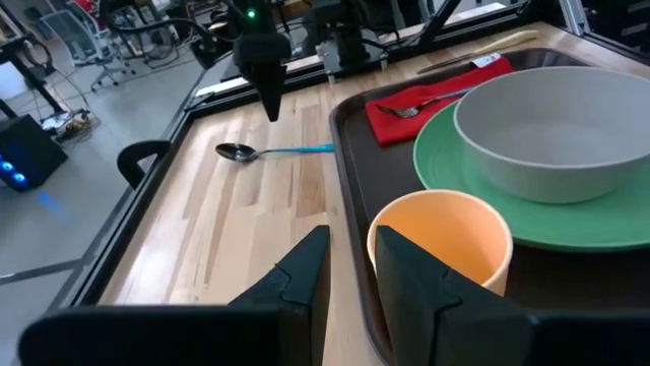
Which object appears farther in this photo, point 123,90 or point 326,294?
point 123,90

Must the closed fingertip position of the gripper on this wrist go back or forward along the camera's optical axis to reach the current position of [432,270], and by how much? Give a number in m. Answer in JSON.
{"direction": "back", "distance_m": 0.036}

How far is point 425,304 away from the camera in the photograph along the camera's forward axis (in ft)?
0.21

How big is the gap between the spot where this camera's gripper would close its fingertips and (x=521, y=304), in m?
0.21

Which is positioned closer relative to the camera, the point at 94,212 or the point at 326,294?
the point at 326,294

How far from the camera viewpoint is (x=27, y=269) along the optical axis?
6.786 ft

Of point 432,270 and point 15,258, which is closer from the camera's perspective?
point 432,270

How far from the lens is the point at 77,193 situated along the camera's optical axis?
268.7 cm

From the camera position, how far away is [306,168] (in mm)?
470

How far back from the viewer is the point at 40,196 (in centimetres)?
283.9

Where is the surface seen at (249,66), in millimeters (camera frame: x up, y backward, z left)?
(146, -402, 96)

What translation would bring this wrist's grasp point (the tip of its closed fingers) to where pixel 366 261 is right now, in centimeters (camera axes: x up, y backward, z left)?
(-5.0, -19.2, -2.5)

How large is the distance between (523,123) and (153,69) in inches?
227.54

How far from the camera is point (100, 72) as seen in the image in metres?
5.13

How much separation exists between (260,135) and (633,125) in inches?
19.35

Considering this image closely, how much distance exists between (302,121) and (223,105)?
23.1cm

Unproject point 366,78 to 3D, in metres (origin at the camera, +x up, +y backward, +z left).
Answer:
(0.209, -0.641, -0.075)

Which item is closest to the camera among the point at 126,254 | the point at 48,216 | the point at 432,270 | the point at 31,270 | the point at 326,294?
the point at 432,270

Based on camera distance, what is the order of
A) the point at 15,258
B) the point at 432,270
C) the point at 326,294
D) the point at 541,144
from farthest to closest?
the point at 15,258 > the point at 541,144 > the point at 326,294 > the point at 432,270

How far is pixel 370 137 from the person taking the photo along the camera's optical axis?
479 millimetres

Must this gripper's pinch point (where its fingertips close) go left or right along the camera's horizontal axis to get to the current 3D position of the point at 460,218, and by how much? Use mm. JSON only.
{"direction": "right", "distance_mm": 86}

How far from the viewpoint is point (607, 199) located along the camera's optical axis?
0.29m

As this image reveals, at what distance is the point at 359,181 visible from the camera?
1.351 ft

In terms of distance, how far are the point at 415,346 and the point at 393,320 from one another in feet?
0.05

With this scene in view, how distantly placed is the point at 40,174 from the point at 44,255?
4.686 feet

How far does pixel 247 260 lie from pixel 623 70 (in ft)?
1.80

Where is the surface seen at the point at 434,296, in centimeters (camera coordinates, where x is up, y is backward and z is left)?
(-2.1, -6.3, -2.1)
